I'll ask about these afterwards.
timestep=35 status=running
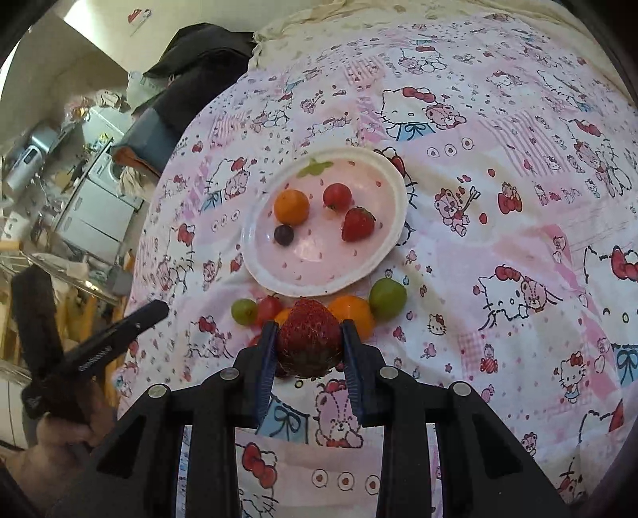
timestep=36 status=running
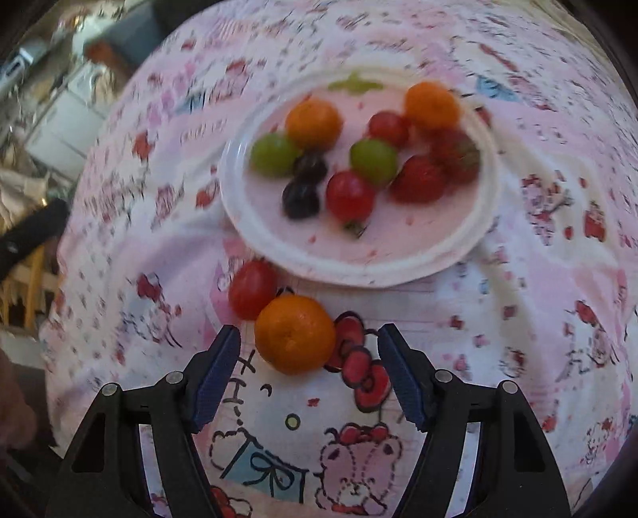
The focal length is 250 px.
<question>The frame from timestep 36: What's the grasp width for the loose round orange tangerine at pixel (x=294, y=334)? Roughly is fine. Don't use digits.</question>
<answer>Four centimetres</answer>
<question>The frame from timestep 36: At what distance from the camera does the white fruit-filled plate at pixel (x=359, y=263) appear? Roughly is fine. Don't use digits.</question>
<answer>Thirteen centimetres</answer>
